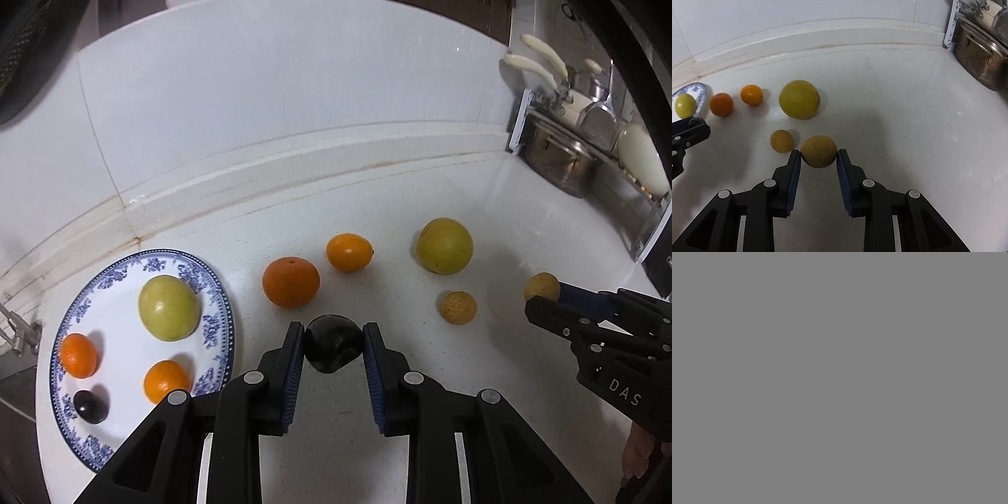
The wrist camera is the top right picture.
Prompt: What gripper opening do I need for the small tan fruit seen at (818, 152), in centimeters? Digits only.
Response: 2.6

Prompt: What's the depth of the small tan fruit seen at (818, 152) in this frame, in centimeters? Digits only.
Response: 10.5

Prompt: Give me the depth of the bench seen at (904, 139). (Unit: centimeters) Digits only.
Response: 16.1

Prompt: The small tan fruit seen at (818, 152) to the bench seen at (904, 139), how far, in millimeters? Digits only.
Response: 116

